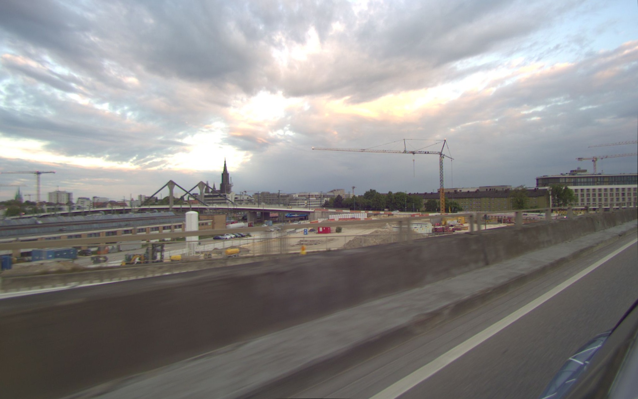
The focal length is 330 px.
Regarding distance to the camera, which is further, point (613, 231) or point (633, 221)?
point (633, 221)

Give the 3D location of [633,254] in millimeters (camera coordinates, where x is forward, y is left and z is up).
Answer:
(8326, -8051, -1437)

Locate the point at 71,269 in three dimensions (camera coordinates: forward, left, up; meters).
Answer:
(46.54, 34.27, -10.05)

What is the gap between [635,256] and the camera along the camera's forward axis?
8.21 m

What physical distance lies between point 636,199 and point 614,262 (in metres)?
16.6

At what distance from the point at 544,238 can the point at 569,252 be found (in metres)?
0.80

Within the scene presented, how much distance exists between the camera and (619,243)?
1048 centimetres

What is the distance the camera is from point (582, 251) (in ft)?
26.8

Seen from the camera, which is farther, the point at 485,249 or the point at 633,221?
the point at 633,221

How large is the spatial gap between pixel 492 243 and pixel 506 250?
549mm

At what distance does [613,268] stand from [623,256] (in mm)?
2047

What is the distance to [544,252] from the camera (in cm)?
767

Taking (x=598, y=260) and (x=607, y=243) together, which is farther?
(x=607, y=243)

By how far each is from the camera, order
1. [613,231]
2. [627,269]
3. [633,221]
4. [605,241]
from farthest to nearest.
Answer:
[633,221] > [613,231] > [605,241] > [627,269]

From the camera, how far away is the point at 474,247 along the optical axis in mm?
6020

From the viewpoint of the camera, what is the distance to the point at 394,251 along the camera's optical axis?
2445 centimetres

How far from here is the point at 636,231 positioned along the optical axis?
13.5 m

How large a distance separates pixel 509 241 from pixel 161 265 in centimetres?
5957

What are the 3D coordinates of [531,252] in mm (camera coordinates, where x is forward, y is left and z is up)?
(7644, -5012, -1262)

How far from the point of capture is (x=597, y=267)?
22.8ft

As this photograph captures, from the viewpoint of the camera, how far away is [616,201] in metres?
15.3

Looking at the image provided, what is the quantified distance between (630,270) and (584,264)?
723 mm

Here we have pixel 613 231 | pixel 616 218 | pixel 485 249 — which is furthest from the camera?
pixel 616 218
